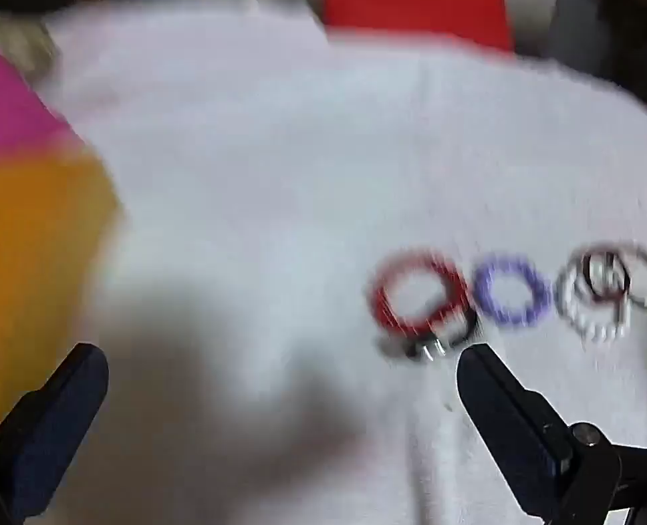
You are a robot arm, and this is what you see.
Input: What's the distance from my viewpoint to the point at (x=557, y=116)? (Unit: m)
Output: about 0.466 metres
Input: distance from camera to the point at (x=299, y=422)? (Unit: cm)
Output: about 20.5 centimetres
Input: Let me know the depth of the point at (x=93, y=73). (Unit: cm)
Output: about 46.8 centimetres
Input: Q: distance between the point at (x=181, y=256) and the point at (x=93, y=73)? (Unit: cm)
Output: about 38.7 centimetres
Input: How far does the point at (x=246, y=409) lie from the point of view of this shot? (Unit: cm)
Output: about 20.8 centimetres
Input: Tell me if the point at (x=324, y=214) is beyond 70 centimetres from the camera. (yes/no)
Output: no
